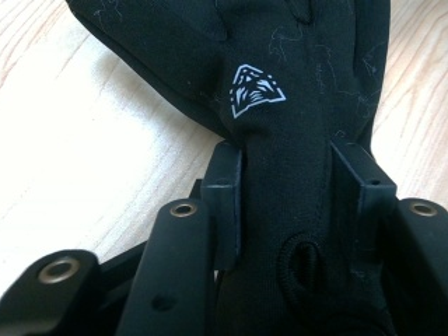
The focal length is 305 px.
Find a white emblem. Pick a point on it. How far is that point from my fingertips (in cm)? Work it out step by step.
Where the fingertips would meet: pixel (291, 173), depth ≈ 11.2 cm
White emblem: pixel (258, 92), depth ≈ 9.0 cm
Forward = object depth - fingertip depth = 9.0 - 11.2 = -2.2 cm
Right of the fingertips ≈ -1.2 cm
Down from the fingertips ≈ -2.5 cm
Straight-line distance = sqrt(forward^2 + right^2 + down^2) = sqrt((-2.2)^2 + (-1.2)^2 + (-2.5)^2) = 3.5 cm
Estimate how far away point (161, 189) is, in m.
0.11
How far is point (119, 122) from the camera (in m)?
0.12
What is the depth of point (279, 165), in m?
0.09
